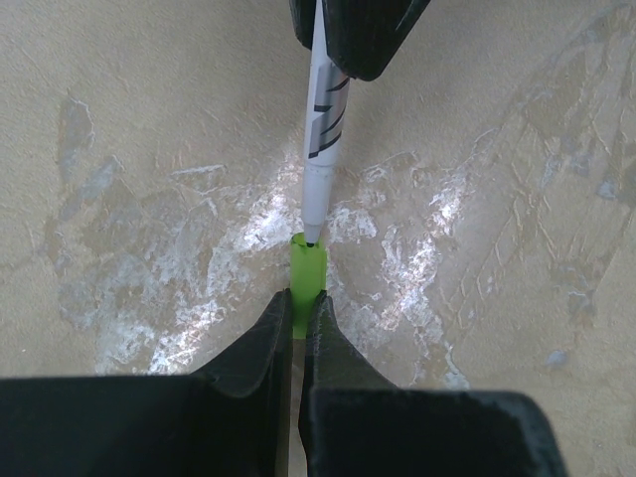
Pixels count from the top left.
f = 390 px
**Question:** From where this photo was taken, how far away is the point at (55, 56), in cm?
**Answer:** Around 15.6 centimetres.

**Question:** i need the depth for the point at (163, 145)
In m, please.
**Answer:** Around 0.157 metres.

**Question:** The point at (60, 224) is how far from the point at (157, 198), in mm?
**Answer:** Around 40 millimetres.

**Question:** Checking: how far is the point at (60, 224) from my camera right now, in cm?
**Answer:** Around 15.4 centimetres.

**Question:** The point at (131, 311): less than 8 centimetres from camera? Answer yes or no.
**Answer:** No.

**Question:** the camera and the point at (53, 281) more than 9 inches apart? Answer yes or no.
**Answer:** No.

